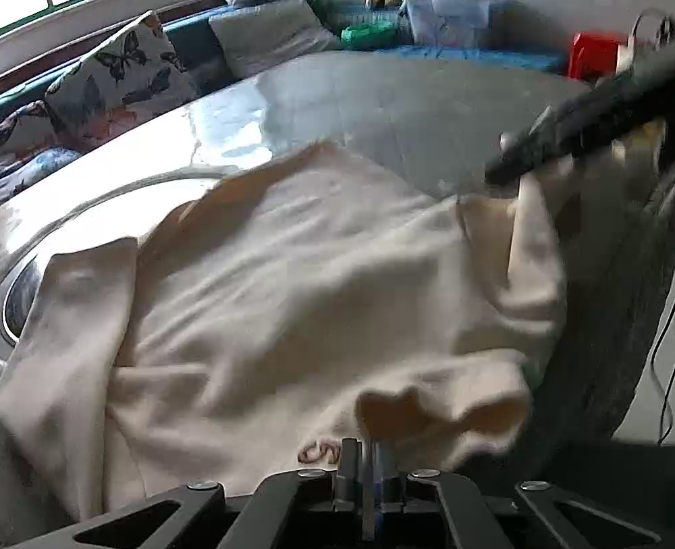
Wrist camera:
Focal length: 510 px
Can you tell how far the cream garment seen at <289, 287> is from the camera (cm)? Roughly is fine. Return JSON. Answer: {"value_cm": 29}
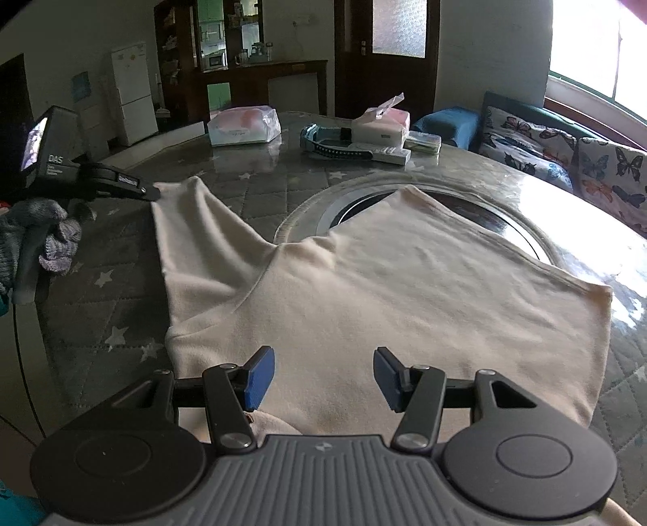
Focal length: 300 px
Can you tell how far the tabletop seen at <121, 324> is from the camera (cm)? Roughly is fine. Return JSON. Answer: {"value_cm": 21}
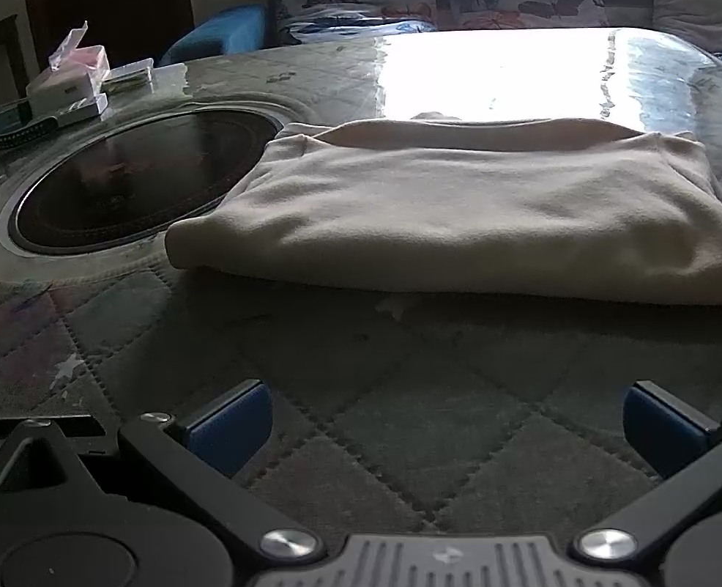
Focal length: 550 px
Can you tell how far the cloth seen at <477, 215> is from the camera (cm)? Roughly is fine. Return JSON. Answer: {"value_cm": 23}
